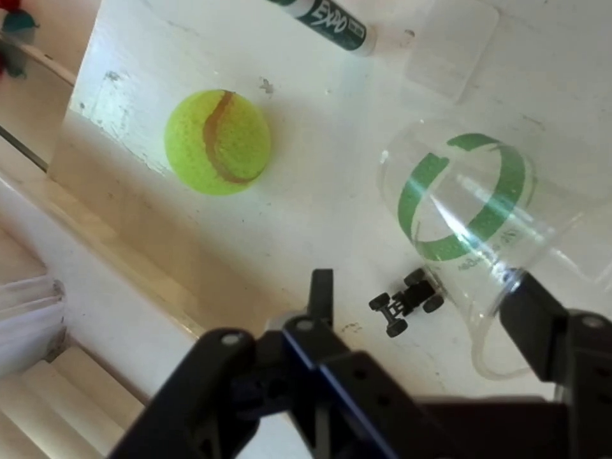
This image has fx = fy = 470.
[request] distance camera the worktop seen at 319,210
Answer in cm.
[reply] Maybe 30.3 cm.
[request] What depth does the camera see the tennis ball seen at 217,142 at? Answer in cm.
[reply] 25.8 cm or so.
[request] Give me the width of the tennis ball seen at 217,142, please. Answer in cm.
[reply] 6.1 cm or so.
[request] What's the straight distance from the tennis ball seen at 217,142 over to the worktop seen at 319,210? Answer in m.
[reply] Around 0.079 m, point to point.
